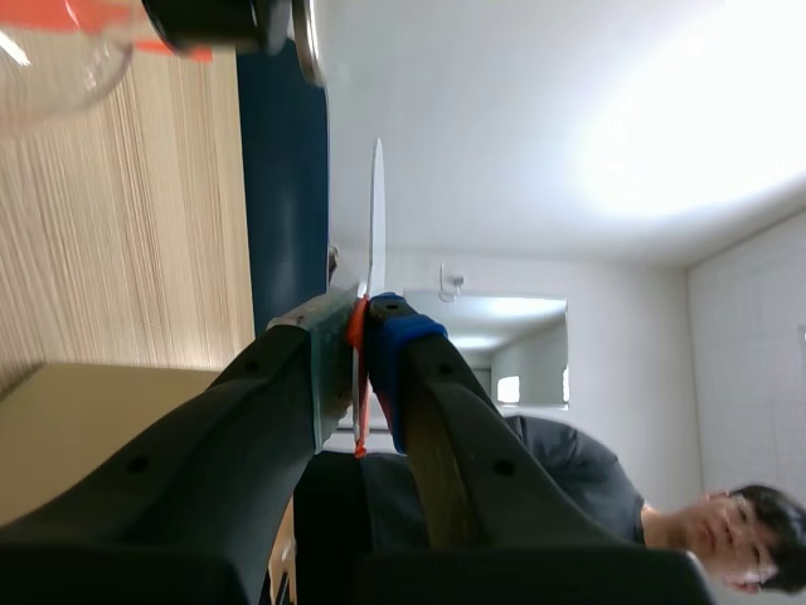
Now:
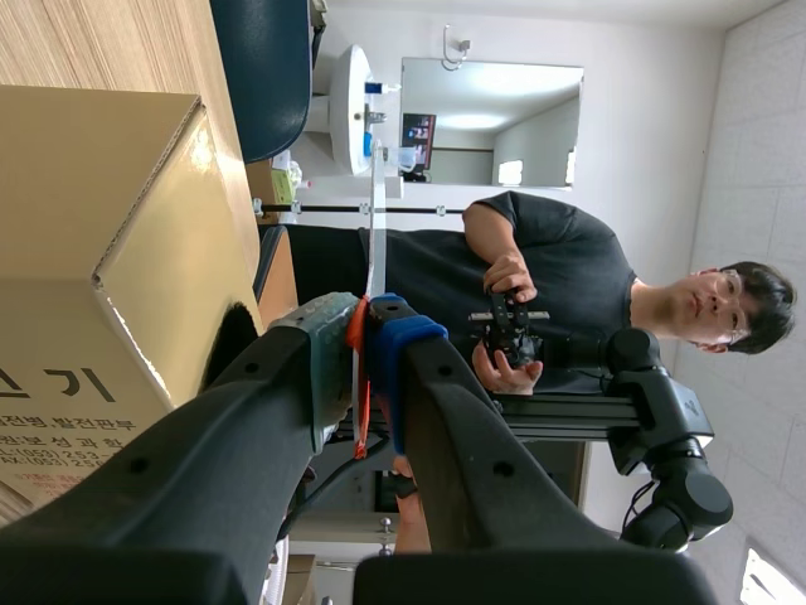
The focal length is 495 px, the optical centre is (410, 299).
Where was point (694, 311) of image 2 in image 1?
[709, 544]
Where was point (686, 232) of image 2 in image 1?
[690, 451]
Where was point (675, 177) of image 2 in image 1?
[668, 395]
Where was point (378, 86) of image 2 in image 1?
hidden
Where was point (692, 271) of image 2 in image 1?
[703, 491]
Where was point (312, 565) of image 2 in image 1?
out of view
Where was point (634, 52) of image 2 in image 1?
[610, 285]
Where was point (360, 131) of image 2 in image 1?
hidden
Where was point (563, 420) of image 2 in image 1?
out of view
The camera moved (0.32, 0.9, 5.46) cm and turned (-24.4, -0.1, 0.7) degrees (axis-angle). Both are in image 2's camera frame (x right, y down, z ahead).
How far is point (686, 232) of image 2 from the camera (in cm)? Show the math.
In image 1: (690, 451)
Lens distortion: small
With the camera's turn undone = (690, 451) rotated by (24.4, 0.1, -0.7) degrees = (682, 232)
Parallax in x = 682 − 686 = -4 px, too small to triangulate
Depth by eye ≈ 268.2 cm
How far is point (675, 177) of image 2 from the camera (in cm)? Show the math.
In image 1: (668, 395)
Lens distortion: small
With the camera's turn undone = (668, 395) rotated by (24.4, 0.1, -0.7) degrees = (672, 178)
Parallax in x = 672 − 675 = -3 px, too small to triangulate
Depth by eye ≈ 261.7 cm
